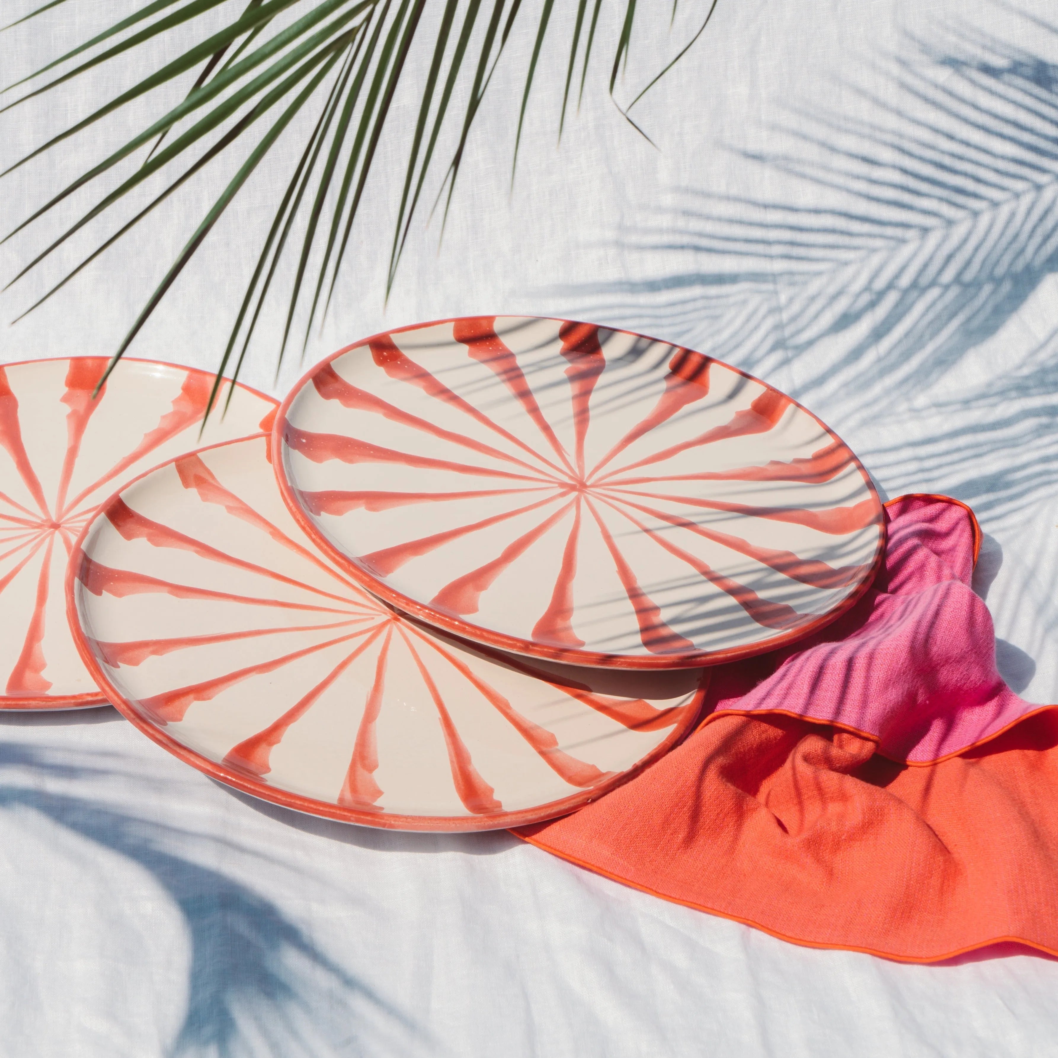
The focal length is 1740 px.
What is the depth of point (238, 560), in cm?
77.6
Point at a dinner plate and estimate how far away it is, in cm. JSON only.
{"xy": [337, 668], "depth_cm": 73.1}
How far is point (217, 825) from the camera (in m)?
0.711
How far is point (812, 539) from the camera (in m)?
0.798
